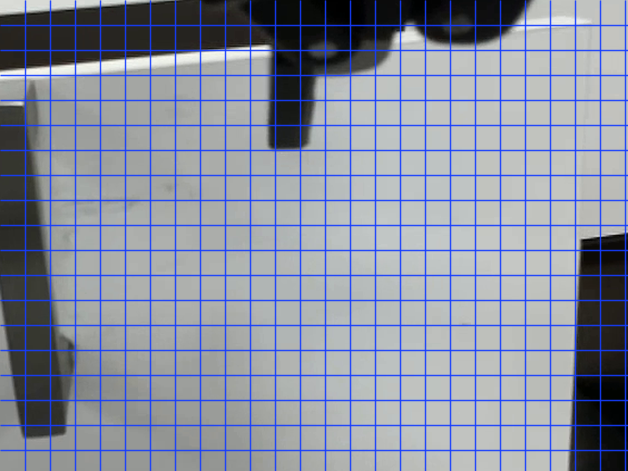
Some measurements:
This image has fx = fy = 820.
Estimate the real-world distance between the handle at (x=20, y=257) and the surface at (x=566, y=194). 0.166 metres
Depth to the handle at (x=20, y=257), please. 0.194 metres
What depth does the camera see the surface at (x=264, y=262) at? 0.243 metres
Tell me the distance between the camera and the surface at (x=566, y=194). 0.263 metres
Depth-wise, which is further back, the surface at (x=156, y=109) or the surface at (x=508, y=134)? The surface at (x=508, y=134)
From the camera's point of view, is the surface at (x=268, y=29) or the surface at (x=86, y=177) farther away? The surface at (x=86, y=177)
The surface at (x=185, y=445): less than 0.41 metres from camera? Yes
